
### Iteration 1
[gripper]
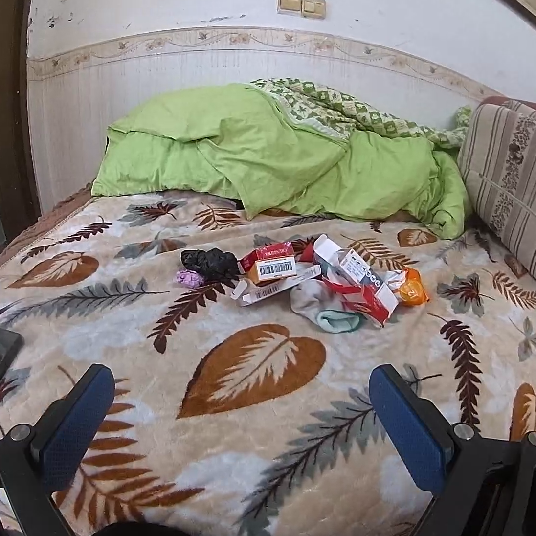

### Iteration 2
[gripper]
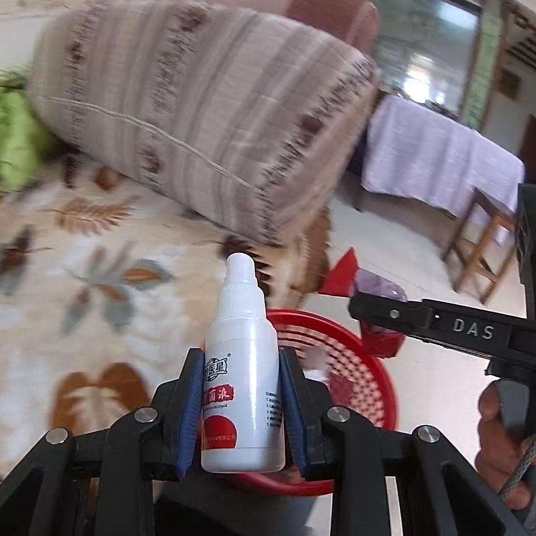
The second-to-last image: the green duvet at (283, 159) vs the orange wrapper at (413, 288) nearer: orange wrapper
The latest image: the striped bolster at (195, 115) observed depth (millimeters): 387
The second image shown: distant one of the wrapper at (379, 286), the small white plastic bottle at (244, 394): wrapper
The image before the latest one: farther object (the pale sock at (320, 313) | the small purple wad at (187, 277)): small purple wad
